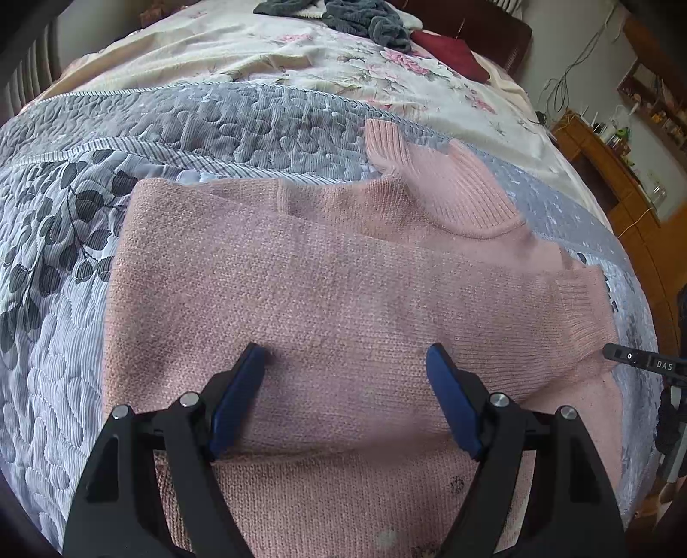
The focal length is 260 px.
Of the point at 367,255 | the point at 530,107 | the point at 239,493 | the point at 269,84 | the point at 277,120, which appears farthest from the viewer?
the point at 530,107

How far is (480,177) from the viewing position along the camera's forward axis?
10.11 inches

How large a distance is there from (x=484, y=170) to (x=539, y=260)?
0.125 metres

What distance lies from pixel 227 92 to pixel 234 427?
284mm

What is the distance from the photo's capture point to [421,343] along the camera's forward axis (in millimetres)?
138

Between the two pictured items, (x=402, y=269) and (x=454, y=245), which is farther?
(x=454, y=245)

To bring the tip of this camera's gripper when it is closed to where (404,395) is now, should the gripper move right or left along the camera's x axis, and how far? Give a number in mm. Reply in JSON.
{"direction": "right", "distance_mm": 30}

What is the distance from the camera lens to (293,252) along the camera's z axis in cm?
14.3

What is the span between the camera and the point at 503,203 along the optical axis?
0.242 m

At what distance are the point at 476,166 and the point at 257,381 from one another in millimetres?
308

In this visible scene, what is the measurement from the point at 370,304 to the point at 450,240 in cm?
12.1

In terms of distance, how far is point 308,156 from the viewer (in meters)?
0.222

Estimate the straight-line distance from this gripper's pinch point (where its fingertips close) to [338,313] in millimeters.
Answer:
19

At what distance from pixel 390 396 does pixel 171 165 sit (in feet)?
0.717

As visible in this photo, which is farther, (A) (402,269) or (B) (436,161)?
(B) (436,161)

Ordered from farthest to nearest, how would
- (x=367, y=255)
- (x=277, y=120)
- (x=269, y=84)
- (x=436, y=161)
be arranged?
(x=436, y=161) → (x=269, y=84) → (x=277, y=120) → (x=367, y=255)

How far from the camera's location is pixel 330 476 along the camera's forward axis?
99 millimetres

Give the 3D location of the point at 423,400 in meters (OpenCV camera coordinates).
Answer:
(0.040, 0.060, 0.121)

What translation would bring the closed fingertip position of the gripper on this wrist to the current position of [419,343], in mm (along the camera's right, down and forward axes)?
(41, -1, 7)

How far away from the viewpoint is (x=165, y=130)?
0.155 m

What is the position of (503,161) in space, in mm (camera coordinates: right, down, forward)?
(277, -210, 364)

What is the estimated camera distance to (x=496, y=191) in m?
0.246

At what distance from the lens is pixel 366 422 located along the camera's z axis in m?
0.110

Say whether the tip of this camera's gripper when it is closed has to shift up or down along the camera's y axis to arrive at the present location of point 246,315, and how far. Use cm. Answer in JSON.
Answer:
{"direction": "up", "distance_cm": 1.9}

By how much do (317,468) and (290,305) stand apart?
0.265ft

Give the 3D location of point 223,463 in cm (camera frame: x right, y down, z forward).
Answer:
(-5.5, 8.2, 8.9)

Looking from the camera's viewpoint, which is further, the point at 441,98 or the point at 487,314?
the point at 441,98
